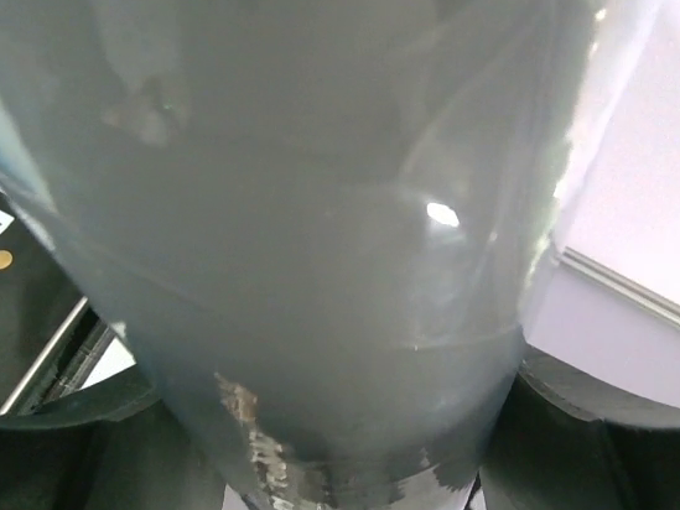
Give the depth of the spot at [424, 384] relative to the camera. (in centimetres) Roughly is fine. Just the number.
7

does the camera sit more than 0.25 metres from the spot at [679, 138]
yes

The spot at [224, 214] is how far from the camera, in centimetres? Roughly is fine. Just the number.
5

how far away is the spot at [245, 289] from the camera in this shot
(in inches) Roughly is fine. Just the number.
2

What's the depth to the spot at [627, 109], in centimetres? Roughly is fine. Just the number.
62

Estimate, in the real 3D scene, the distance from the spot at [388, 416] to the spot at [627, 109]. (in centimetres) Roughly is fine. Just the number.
70

